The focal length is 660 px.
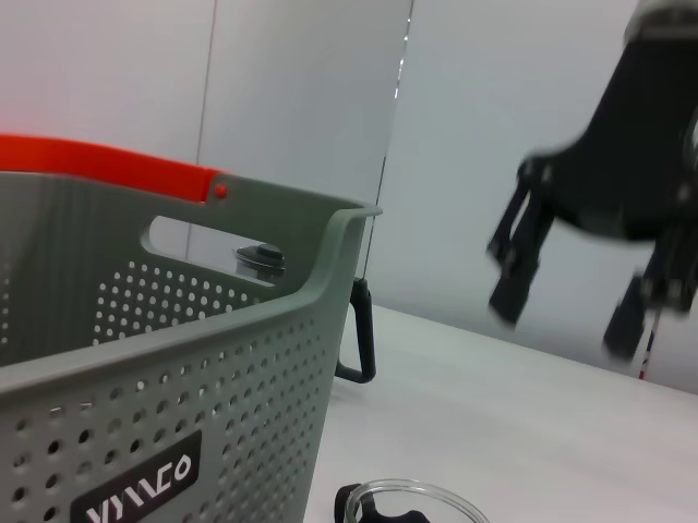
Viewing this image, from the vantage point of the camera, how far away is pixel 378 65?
880 mm

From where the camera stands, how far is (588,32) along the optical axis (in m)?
0.817

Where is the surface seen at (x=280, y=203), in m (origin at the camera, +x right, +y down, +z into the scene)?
(-0.037, -0.037, 0.395)

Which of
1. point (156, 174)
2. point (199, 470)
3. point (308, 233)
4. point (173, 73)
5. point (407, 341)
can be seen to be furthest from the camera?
point (407, 341)

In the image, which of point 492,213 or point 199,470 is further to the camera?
point 492,213

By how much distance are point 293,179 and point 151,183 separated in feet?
1.071

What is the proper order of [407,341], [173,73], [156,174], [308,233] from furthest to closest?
[407,341]
[173,73]
[156,174]
[308,233]

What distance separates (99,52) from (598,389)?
0.588 metres

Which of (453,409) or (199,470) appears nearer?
(199,470)

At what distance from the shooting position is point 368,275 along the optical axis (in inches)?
37.88

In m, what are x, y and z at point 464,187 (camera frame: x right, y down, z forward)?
(0.164, -0.105, 0.895)

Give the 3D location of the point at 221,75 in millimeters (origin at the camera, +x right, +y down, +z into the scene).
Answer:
(-109, -173, 604)

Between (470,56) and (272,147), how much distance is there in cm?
33.0

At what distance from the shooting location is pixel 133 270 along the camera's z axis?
17.63 inches

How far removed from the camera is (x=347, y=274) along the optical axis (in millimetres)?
336

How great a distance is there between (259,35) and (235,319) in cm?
47.3

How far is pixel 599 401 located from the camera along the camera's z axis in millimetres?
686

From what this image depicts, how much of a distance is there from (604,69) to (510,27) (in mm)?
127

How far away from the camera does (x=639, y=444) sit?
1.956ft

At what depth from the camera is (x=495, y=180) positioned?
0.879 metres

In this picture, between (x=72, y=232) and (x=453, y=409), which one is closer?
(x=72, y=232)

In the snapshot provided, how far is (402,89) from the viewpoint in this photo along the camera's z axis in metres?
0.909

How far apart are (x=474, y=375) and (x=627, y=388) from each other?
18.4 centimetres
